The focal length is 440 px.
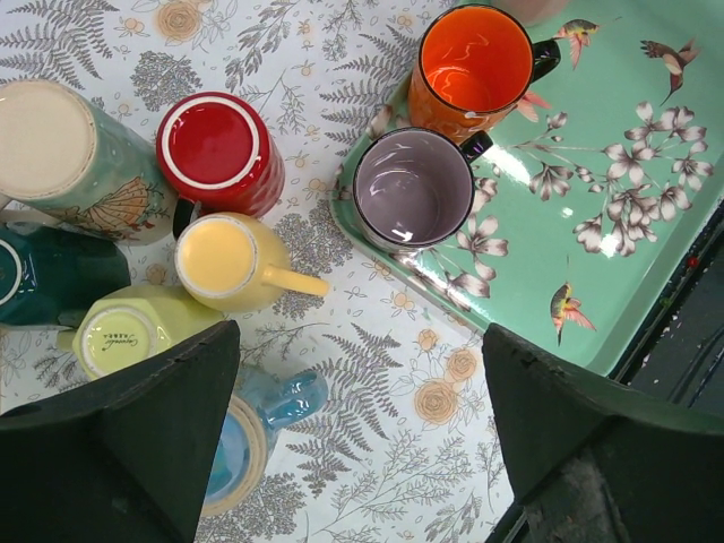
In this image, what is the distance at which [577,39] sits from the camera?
0.428 m

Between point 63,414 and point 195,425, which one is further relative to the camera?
point 195,425

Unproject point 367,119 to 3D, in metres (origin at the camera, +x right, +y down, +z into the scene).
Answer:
(0.003, -0.147, 0.414)

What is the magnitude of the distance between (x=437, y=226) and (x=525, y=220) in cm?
9.8

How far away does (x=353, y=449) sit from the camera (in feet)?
1.299

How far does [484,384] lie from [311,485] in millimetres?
181

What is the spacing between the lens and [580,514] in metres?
0.082

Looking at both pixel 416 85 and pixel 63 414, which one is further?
pixel 416 85

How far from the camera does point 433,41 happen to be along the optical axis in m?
0.347

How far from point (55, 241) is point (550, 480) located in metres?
0.341

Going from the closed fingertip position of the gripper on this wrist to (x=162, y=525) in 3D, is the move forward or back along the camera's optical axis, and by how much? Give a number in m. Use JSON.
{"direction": "back", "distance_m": 0.056}

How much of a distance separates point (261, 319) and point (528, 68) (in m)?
0.301

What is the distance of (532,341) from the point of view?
40.9 cm

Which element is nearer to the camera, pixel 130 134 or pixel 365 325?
pixel 130 134

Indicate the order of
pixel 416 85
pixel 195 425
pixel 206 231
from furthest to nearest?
1. pixel 416 85
2. pixel 206 231
3. pixel 195 425

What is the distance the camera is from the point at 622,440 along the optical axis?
6.9cm

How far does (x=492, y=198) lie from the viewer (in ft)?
1.354

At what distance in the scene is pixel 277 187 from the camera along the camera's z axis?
380 millimetres

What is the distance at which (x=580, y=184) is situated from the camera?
0.419 metres

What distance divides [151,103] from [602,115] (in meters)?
0.428

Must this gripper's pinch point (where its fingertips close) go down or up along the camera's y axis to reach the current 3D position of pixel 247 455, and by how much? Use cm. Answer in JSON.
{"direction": "down", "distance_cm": 9.5}

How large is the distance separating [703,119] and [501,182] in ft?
0.716

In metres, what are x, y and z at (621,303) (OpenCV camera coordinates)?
(0.246, 0.027, 0.417)

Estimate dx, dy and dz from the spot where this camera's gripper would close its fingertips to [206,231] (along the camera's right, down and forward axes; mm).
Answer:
(-104, -49, 147)

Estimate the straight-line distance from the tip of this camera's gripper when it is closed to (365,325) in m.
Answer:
0.255

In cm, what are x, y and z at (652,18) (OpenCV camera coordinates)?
(28.7, -25.6, 43.5)

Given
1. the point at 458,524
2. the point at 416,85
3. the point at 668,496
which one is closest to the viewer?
the point at 668,496
